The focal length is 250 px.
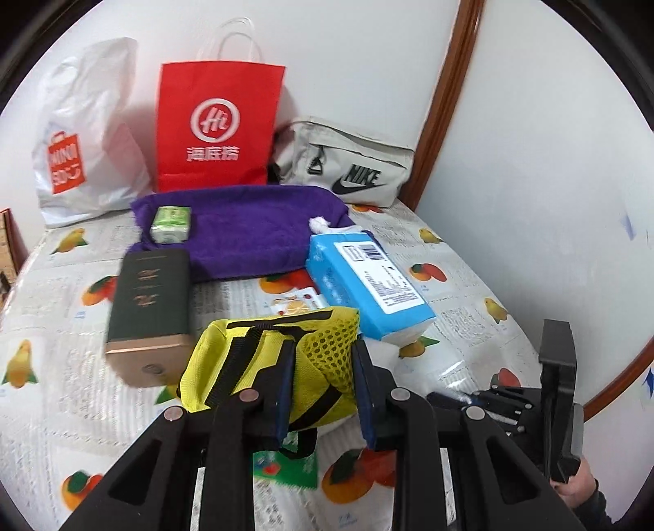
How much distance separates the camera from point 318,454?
0.18m

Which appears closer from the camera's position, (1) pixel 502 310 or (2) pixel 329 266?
(2) pixel 329 266

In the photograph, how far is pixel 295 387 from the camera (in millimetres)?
99

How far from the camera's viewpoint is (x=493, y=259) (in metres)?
0.57

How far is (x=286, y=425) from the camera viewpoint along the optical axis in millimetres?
74

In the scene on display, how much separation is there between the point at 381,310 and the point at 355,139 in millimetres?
421

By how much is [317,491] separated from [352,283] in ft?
0.67

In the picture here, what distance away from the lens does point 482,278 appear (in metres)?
0.61

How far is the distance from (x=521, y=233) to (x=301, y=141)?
1.883 feet

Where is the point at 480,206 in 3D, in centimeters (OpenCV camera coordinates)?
(44.0, -21.6, 58.1)

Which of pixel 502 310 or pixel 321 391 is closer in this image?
pixel 321 391

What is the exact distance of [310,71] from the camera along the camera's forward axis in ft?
1.42

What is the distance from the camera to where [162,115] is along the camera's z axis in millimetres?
297

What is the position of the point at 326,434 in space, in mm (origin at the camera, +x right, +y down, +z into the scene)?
(3, 133, 192)

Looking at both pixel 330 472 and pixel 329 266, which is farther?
pixel 329 266

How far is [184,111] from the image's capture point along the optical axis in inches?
12.20

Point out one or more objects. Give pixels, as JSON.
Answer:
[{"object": "yellow pouch", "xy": [273, 359]}]

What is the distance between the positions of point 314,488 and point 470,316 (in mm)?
353
